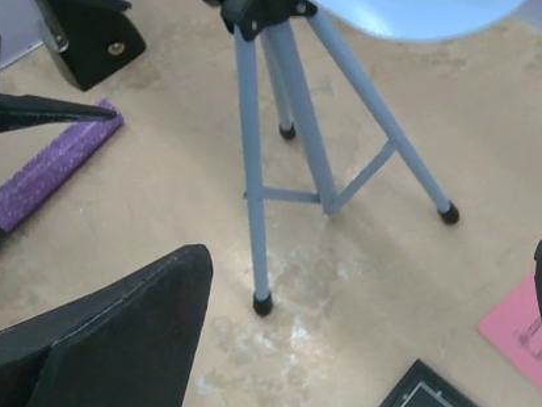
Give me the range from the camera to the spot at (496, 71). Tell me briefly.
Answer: About 656 mm.
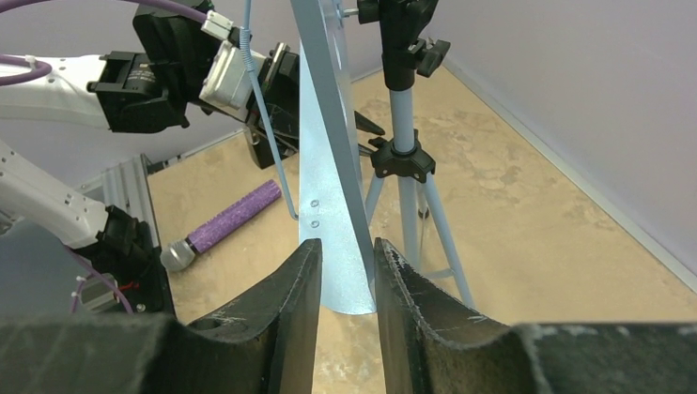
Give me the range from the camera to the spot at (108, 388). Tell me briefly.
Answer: About 31 mm.
